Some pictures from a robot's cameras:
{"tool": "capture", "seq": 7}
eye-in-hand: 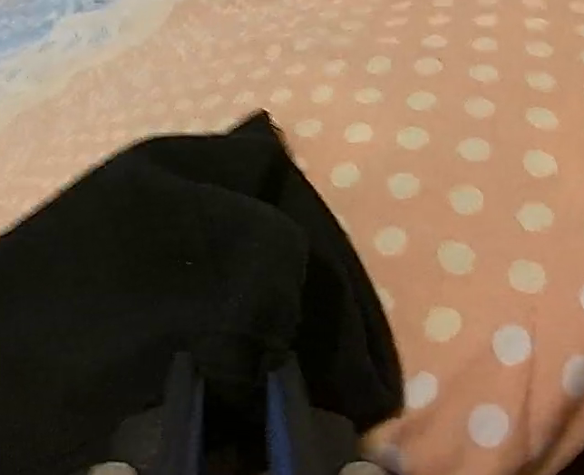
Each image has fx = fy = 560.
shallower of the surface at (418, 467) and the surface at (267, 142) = the surface at (418, 467)
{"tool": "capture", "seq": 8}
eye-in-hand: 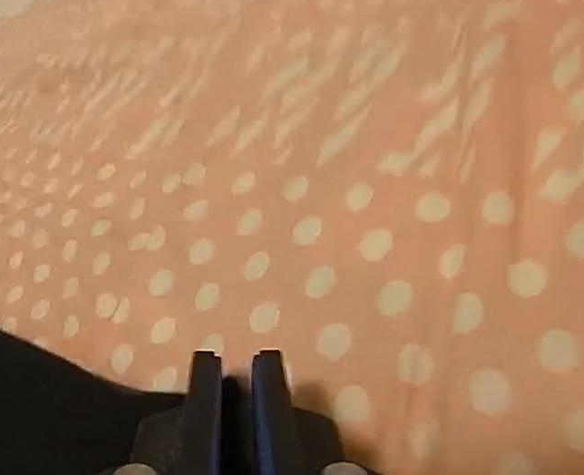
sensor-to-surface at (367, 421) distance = 0.128 metres
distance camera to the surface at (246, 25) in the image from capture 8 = 0.250 metres
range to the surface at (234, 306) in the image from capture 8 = 0.168 metres
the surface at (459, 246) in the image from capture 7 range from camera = 0.139 metres
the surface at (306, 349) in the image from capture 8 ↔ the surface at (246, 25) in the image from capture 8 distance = 0.167 metres
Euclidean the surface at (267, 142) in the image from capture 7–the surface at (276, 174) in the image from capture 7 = 0.013 metres
